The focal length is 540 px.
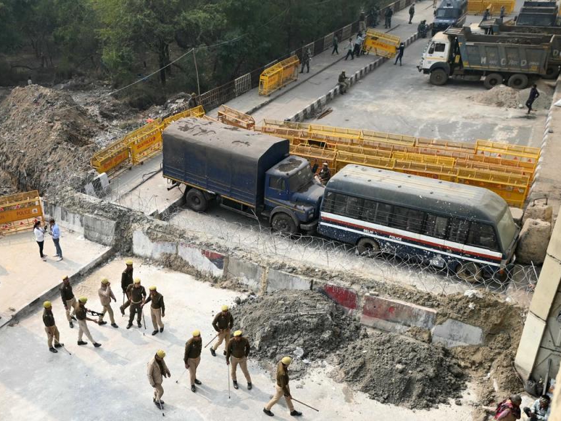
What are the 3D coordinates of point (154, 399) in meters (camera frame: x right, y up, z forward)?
(-2.60, -3.89, 11.11)

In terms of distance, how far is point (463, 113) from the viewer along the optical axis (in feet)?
88.5

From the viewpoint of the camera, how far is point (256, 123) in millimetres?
24951

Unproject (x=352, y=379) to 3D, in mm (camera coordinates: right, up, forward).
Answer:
(1553, -3668, 11714)

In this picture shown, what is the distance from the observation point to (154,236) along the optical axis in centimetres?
1580

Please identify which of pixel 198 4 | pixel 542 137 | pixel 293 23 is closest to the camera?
pixel 542 137

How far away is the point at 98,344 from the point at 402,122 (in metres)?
18.6

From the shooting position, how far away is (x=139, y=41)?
3042 centimetres

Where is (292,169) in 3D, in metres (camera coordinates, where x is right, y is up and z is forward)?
(0.36, 1.26, 16.55)

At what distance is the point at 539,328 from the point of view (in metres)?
11.0

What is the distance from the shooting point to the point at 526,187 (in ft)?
54.6

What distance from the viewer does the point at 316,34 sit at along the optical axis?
38.8 metres

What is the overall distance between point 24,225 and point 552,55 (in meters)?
26.7

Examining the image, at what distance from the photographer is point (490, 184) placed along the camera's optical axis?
17153 mm

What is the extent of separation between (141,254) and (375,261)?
693 cm

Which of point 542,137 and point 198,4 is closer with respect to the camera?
point 542,137

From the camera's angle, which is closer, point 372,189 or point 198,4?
point 372,189

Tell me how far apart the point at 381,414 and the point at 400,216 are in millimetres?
5608

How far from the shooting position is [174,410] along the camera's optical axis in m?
11.0

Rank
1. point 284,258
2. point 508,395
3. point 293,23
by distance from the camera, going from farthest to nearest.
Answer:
point 293,23, point 284,258, point 508,395

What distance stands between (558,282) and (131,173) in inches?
599

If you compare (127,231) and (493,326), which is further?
(127,231)

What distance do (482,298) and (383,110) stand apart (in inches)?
665
